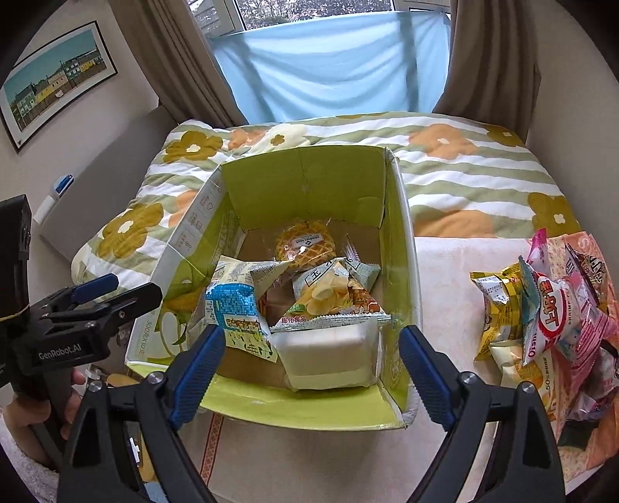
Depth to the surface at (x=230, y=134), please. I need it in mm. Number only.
1076

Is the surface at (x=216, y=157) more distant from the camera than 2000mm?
no

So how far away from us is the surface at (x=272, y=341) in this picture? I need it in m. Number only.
0.218

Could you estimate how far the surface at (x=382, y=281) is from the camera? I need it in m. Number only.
0.287

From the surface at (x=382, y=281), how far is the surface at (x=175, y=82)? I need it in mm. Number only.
1513

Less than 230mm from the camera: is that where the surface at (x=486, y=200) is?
no

